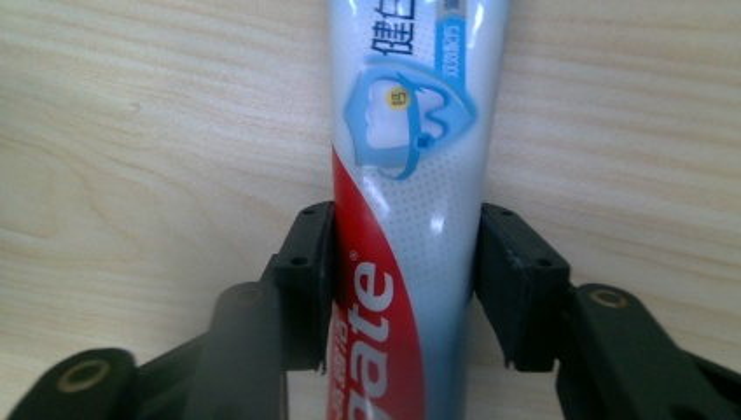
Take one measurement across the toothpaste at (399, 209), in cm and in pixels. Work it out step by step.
Real size ≈ 3.2 cm
Opposite edges: (336, 209), (479, 209)
Size in the image = 479 - 336 = 143 px
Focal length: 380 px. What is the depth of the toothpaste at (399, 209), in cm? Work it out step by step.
Depth = focal length * real size / size in the image = 380 * 3.2 / 143 = 8.5 cm
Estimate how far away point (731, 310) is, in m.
0.114
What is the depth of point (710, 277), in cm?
11.4
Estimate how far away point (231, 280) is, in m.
0.123
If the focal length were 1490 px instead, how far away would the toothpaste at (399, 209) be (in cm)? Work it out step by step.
Depth = focal length * real size / size in the image = 1490 * 3.2 / 143 = 33.3 cm
